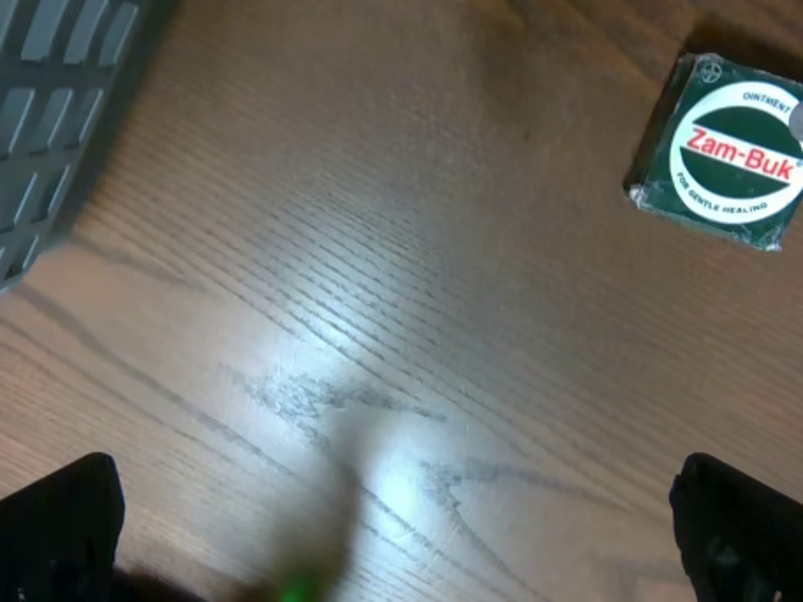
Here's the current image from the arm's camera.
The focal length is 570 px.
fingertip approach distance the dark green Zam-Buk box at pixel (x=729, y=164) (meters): 0.158
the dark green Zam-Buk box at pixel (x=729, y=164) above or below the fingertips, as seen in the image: above
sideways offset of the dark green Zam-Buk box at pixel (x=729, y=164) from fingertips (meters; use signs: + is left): -0.137
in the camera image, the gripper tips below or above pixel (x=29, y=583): above
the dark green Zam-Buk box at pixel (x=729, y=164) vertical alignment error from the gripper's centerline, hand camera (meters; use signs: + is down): -0.015
